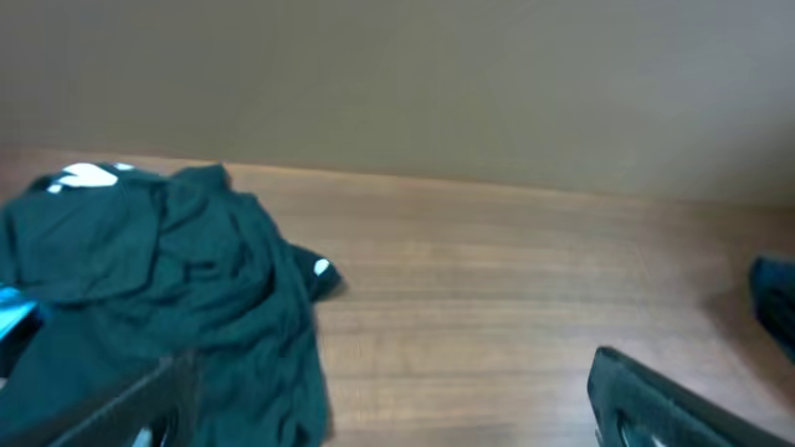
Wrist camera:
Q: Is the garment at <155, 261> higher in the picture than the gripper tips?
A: yes
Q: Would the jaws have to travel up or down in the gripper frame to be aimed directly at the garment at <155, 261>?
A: down
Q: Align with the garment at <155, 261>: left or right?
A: left
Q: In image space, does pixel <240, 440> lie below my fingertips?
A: yes
